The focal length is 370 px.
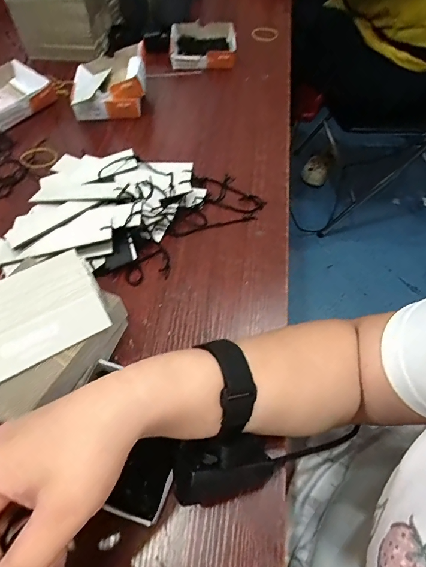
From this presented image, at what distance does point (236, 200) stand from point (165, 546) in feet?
1.242

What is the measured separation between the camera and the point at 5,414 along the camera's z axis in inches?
10.84

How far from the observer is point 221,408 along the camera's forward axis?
9.56 inches

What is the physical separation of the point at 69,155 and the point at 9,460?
0.445 meters

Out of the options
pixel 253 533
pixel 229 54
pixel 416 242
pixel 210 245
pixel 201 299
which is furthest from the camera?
pixel 416 242

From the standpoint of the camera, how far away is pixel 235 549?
0.281 m

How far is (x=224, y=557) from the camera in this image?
0.279 meters

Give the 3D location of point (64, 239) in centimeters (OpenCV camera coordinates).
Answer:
(-16.0, -4.7, 39.9)

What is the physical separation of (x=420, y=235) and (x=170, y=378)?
1.394m

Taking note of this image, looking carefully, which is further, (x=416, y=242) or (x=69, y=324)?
(x=416, y=242)

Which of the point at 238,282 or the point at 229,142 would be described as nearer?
the point at 238,282

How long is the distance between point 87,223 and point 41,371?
7.10 inches

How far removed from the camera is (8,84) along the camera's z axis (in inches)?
24.62

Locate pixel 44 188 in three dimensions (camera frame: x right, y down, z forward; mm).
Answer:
(-213, -120, 469)

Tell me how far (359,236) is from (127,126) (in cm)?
103.5

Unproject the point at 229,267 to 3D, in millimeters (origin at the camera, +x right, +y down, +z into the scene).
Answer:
(20, -18, 426)

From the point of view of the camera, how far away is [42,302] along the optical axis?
0.298 meters

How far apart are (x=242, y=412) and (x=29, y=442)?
0.433 ft

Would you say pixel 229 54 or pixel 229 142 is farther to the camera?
pixel 229 54

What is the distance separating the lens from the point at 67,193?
448 millimetres

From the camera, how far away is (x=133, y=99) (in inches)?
22.32

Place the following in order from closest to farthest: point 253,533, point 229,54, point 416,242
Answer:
point 253,533 < point 229,54 < point 416,242

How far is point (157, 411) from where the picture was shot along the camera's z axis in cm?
21.2
